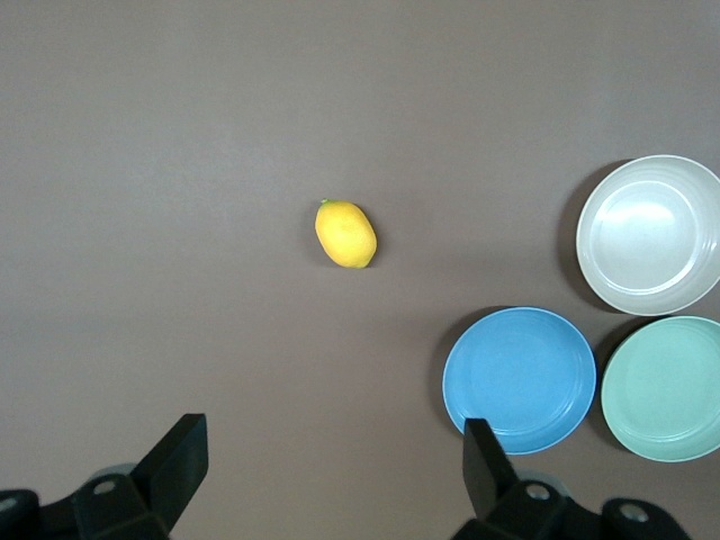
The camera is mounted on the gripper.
- Would you say the lemon is wider than 2 inches? Write 1 for yes and 0 for no.
- 1
- What distance separates the mint green plate near 660,381 from the blue plate near 519,374?
- 7.5 inches.
- Compare the mint green plate near 660,381 with the lemon: which one is closer to the camera?
- The lemon.
